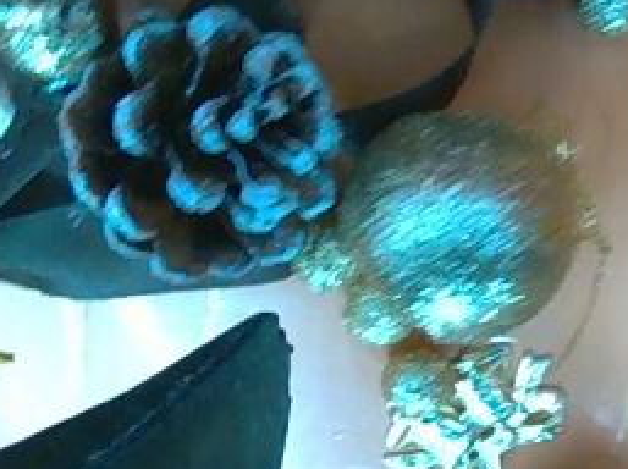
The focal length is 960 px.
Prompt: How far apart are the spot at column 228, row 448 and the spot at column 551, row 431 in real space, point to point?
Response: 9.7 cm

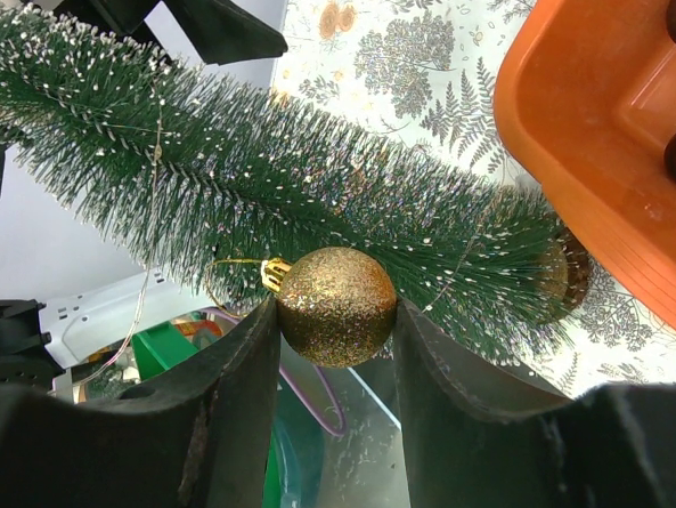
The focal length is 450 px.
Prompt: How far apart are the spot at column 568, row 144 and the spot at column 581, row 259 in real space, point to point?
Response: 10.1 cm

